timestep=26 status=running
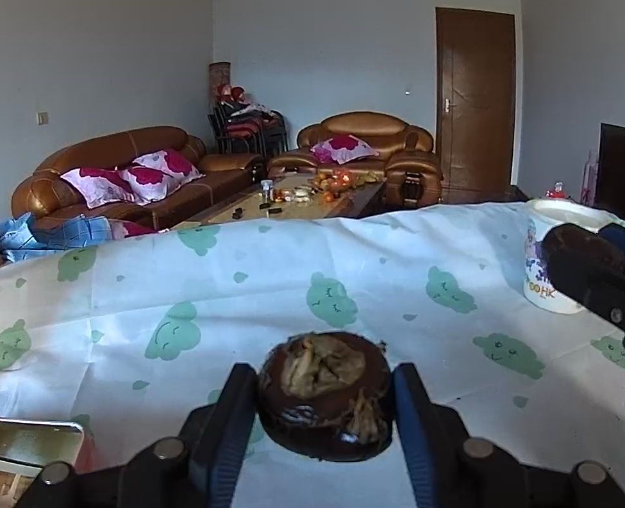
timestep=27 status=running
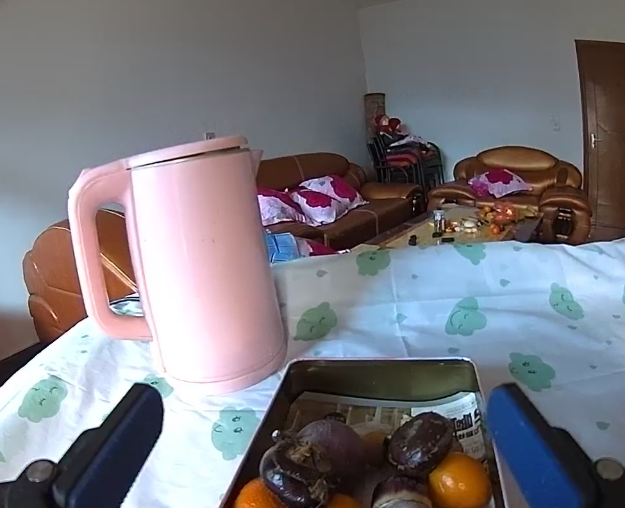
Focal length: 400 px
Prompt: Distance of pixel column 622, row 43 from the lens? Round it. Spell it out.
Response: two hundred seventy-five centimetres

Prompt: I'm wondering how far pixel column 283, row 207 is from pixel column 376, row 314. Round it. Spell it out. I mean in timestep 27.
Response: two hundred fourteen centimetres

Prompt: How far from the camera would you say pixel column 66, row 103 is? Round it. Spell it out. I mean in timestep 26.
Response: two hundred forty-one centimetres

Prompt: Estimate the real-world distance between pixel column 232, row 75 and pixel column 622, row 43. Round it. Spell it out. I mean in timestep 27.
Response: four hundred four centimetres

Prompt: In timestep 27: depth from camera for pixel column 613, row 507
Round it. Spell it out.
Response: four centimetres

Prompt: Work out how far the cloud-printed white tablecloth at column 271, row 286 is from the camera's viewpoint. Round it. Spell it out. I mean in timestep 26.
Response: thirty-seven centimetres

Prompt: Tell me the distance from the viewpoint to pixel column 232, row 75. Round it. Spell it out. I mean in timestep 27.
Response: three hundred centimetres

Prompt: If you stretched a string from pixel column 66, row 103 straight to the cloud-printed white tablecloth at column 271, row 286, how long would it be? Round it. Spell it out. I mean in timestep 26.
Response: two hundred ninety-nine centimetres

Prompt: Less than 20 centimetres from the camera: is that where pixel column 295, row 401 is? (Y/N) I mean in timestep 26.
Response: Y

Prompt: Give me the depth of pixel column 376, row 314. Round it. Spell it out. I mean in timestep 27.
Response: forty-five centimetres

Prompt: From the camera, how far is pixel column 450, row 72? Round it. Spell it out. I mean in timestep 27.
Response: four hundred centimetres

